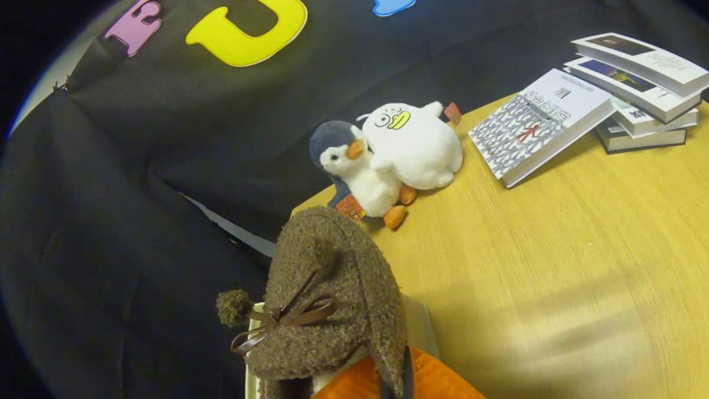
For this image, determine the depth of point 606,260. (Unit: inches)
8.9

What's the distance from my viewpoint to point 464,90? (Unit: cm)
66.8

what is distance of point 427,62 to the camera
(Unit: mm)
627

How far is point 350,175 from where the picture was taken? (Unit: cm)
47.6

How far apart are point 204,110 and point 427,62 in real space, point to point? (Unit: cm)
62.8

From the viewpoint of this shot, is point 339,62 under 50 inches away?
yes

